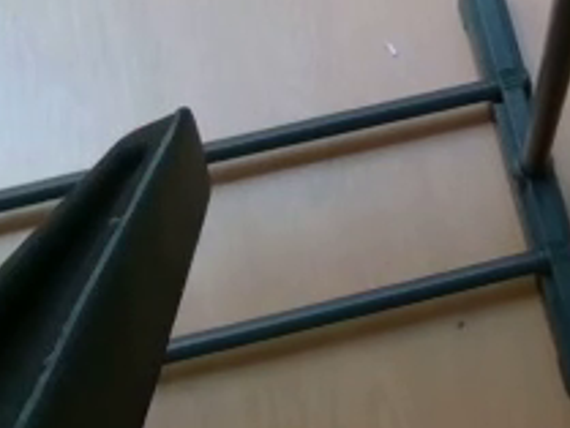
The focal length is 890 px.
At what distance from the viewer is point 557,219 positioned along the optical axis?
28.18 inches

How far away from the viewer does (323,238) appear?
29.95 inches

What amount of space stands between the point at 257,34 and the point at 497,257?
29.4 centimetres

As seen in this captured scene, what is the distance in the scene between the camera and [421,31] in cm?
78.5

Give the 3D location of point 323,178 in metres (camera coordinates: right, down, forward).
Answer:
(0.036, -0.031, 0.771)

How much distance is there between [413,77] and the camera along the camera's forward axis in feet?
2.558

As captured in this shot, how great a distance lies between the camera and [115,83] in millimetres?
828

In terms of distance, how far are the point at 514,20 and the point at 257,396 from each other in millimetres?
389

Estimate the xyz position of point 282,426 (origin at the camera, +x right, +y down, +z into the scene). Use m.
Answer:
(0.002, 0.170, 0.732)

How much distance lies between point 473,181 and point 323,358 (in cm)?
19.4

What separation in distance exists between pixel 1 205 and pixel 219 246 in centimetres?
18.1

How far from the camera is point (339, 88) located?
795 mm

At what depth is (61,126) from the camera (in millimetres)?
829

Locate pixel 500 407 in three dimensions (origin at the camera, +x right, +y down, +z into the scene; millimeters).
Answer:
(174, 157, 700)

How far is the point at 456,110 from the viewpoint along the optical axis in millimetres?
765

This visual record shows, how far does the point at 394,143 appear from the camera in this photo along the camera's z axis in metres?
0.770
